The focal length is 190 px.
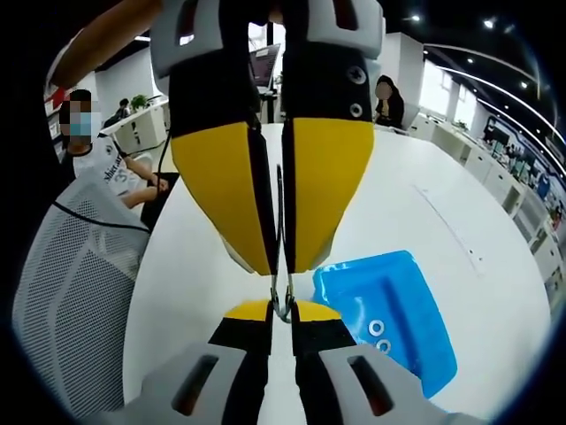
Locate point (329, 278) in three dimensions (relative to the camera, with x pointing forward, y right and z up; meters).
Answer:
(0.174, 0.045, -0.061)

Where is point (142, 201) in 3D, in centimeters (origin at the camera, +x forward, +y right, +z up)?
(61.1, -58.4, 6.2)

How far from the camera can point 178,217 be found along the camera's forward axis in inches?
11.27

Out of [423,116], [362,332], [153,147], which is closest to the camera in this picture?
[362,332]

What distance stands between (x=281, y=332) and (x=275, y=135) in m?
0.572

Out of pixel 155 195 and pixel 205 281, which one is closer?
pixel 205 281

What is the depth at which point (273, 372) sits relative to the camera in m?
0.135

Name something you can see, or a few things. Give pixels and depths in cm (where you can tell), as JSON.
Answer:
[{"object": "tweezers", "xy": [280, 297]}, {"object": "blue tray", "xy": [388, 310], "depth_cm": 17.7}]

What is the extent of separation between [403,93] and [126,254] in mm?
4719

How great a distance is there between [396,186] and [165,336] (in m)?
0.503

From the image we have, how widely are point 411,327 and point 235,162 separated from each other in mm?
237

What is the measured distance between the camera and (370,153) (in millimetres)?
43

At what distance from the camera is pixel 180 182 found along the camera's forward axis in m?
0.366

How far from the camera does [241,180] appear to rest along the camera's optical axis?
45 mm

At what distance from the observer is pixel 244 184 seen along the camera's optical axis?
46 mm

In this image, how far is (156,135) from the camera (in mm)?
2474

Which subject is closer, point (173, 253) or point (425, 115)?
point (173, 253)

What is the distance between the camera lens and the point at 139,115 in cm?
208.1
